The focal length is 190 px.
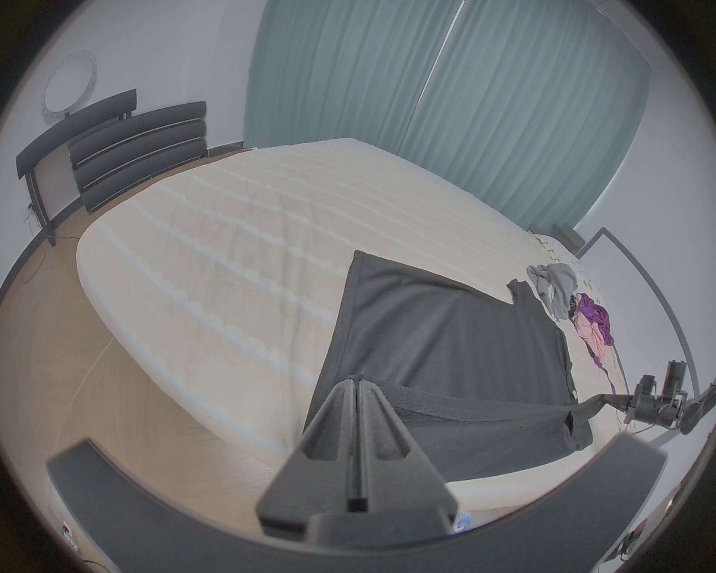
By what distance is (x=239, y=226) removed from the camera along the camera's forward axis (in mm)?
283

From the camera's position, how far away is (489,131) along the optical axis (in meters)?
0.989

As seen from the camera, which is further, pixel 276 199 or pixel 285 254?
pixel 276 199

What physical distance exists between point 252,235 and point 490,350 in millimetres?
429

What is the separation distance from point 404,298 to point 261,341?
202mm

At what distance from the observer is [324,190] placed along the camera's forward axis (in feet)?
1.455

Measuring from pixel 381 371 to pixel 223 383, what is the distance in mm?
165

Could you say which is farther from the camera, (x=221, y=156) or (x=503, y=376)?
(x=221, y=156)

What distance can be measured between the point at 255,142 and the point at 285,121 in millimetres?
474

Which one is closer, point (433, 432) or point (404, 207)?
point (433, 432)

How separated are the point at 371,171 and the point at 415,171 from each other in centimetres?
41.2

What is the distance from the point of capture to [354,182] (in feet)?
1.744

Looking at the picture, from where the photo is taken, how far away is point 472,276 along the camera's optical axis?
39.7 centimetres

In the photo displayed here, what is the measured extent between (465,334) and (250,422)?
308 mm

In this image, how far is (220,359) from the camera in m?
0.166

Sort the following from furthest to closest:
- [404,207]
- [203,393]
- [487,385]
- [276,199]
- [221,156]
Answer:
[221,156] > [404,207] > [276,199] > [487,385] > [203,393]

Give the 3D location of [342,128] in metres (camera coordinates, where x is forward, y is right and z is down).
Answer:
(1.330, -0.122, -1.321)

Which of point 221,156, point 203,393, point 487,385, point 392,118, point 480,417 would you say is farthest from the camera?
point 221,156

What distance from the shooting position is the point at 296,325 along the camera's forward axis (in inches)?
8.49

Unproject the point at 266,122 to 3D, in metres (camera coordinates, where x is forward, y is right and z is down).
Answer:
(1.453, -0.900, -1.631)

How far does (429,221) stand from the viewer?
1.677 feet

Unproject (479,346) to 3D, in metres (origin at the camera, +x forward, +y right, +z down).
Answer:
(0.271, 0.196, 0.096)

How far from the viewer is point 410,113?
1.110 m
